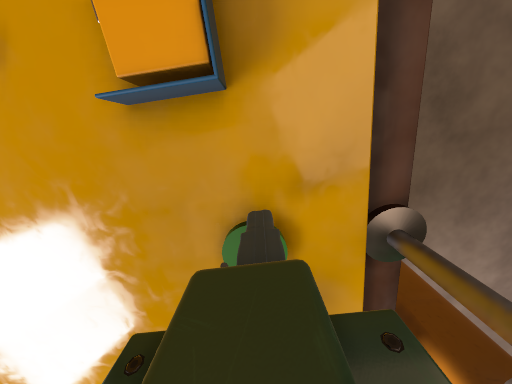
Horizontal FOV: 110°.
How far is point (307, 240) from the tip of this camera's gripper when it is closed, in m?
0.068

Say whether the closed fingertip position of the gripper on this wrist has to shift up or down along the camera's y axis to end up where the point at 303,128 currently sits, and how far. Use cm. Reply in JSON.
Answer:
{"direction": "up", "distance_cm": 8.2}

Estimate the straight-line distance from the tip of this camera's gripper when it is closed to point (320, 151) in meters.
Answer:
0.084

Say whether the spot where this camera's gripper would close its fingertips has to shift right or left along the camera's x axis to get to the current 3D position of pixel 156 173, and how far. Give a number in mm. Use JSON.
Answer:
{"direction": "left", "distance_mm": 102}

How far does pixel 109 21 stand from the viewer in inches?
4.78

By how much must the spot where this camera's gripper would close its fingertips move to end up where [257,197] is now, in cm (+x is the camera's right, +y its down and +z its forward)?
(-0.2, -1.9, 1.8)

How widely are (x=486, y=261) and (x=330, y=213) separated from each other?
5.343 feet

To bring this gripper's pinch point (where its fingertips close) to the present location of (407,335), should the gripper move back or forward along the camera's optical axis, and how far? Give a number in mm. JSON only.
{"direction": "back", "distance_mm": 120}

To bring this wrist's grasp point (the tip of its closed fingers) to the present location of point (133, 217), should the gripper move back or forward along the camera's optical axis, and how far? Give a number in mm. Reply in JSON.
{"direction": "forward", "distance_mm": 26}

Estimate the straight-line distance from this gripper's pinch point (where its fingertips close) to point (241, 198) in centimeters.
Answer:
3.2

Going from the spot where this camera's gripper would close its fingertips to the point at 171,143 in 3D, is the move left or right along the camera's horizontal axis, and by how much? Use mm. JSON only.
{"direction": "left", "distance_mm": 83}

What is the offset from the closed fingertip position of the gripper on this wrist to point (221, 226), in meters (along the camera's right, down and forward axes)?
(-0.041, 0.013, 0.028)

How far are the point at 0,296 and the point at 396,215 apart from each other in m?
0.481

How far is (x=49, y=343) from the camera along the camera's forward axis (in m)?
0.252

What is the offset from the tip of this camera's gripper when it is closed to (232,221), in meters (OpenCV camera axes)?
(-0.029, 0.007, 0.026)

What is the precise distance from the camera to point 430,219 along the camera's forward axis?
1.008m

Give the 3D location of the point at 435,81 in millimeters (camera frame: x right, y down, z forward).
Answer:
(798, -491, 808)

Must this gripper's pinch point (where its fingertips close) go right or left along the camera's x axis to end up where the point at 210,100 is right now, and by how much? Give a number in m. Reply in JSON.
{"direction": "left", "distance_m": 0.044}

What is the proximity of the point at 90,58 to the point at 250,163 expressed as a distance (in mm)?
157

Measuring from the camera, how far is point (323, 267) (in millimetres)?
209
